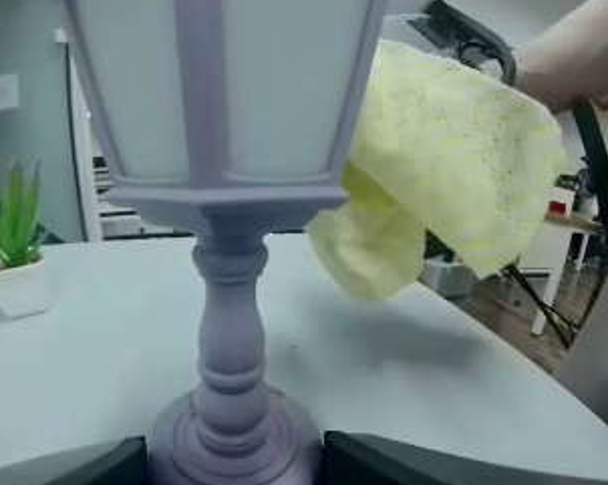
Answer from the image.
**Question:** How far back from the lens is the surface at (425, 331)?
**Answer:** 9.9 inches.

**Question:** What's the z-distance of the surface at (401, 391) from the camera?
**Answer:** Roughly 6.8 inches.

**Question:** please estimate depth for the surface at (137, 226)
**Answer:** The surface at (137, 226) sits about 86.1 inches away.

**Question:** In this image, is the surface at (115, 437) over 2 inches away from the camera? Answer yes or no.
**Answer:** yes

**Question:** Estimate the distance from the camera to the surface at (337, 337).
**Answer:** About 8.9 inches from the camera.

**Question:** need distance the surface at (337, 337) to the surface at (115, 437)
**Answer:** 6.5 inches or so.

**Question:** In the actual world, the surface at (137, 226) is how far from the surface at (401, 391)?
**Answer:** Roughly 96.4 inches.

**Question:** Depth-wise, the surface at (71, 395) or the surface at (482, 286): which comes first?
**Answer:** The surface at (71, 395), it seems.

